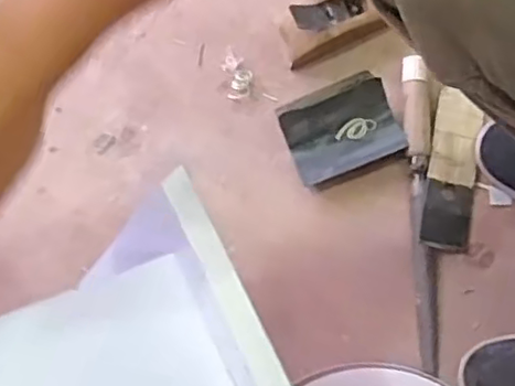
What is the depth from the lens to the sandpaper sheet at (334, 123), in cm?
70.2
